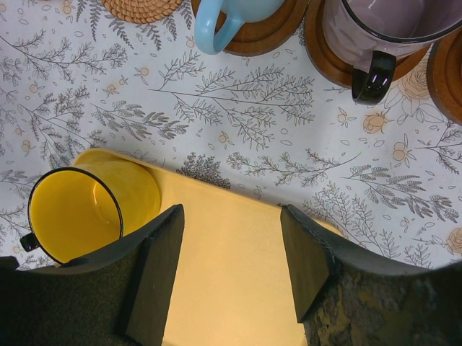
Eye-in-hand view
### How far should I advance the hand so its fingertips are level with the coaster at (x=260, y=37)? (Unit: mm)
183 mm

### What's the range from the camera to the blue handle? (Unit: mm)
188 mm

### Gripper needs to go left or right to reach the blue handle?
Left

